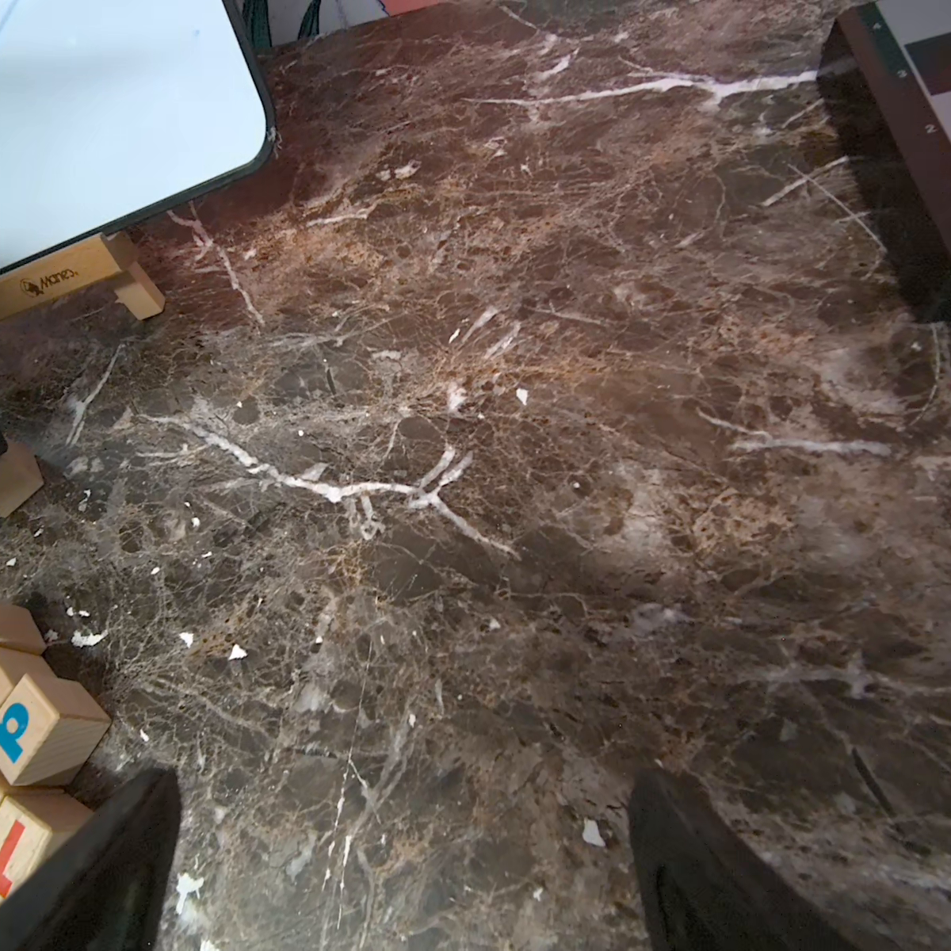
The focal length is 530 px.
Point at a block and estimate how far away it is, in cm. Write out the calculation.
Pixel: (50, 724)
Opposite edges: (5, 702), (82, 762)
Size in the image = sqrt((82 - 5)**2 + (762 - 702)**2) = 98 px
Actual size ~ 3.9 cm
Depth = focal length * actual size / size in the image = 530 * 3.9 / 98 = 21.1 cm
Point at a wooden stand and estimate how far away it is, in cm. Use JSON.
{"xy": [102, 259], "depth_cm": 29.7}
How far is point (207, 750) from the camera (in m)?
0.218
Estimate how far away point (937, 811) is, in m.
0.147
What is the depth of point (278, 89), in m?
0.419
